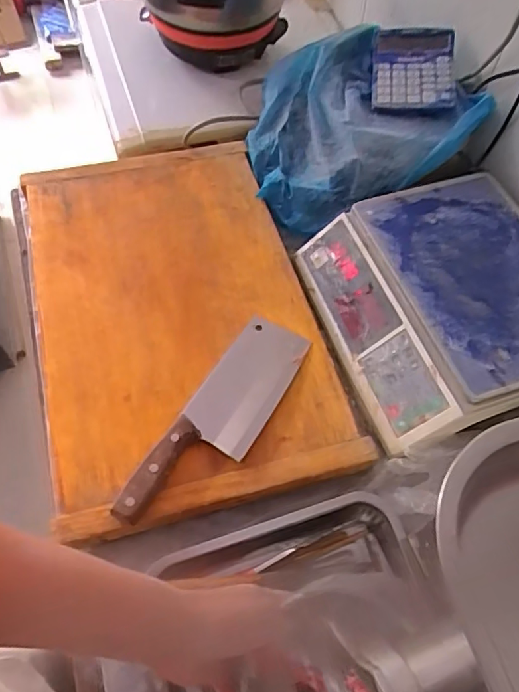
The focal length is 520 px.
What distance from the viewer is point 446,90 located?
765 mm

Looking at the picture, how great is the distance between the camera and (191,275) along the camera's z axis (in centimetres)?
74.6

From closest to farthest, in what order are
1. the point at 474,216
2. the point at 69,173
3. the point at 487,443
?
the point at 487,443 → the point at 474,216 → the point at 69,173

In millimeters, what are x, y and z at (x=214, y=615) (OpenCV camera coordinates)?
(-35, 209, 405)

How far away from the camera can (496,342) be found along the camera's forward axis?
0.62 metres

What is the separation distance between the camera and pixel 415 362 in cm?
63.7

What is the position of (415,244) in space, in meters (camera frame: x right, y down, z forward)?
(0.208, -0.135, 0.697)

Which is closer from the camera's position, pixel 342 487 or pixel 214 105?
pixel 342 487

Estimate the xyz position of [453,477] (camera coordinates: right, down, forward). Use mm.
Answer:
(81, 55, 219)

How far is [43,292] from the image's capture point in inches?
27.69

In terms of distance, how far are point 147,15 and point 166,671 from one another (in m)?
1.09

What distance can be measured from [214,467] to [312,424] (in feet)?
0.42

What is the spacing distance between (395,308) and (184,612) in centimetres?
43.3

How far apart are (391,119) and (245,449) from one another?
1.733 feet

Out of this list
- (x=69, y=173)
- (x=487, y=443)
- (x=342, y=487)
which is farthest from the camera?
(x=69, y=173)

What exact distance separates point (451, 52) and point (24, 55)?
2.21 m

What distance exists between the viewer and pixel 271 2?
2.925ft

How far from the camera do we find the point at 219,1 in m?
0.82

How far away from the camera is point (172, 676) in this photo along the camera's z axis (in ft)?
1.29

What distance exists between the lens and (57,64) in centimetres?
234.3

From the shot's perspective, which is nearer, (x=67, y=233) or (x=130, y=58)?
(x=67, y=233)

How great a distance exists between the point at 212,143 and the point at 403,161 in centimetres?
33.9
